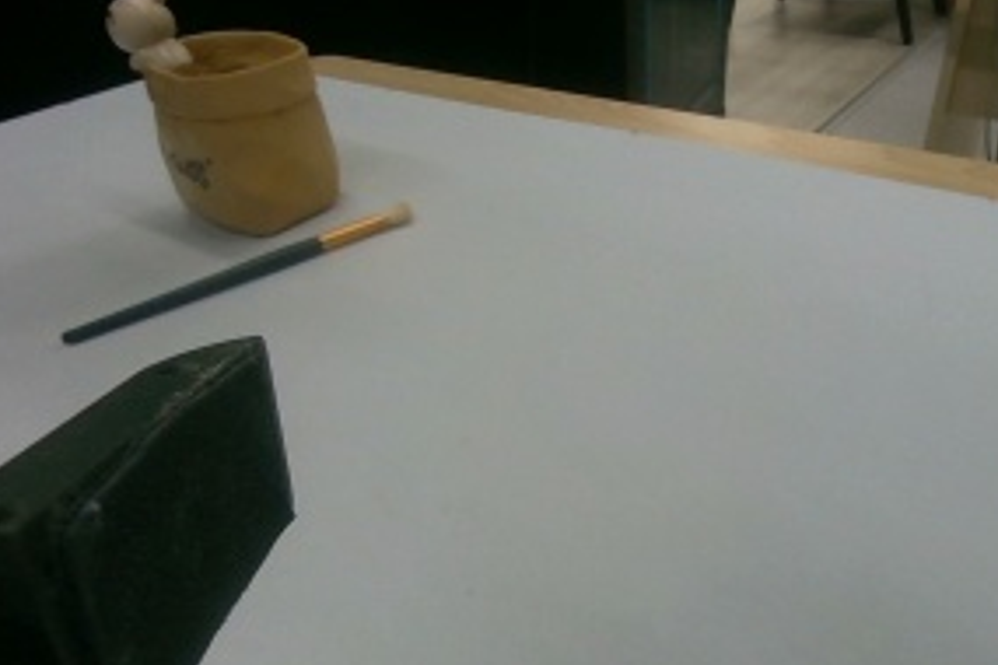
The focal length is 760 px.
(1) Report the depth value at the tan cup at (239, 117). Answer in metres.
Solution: 0.334 metres
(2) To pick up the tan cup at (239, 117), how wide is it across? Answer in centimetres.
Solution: 7.5 centimetres
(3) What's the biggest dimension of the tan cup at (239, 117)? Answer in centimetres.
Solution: 10.5 centimetres
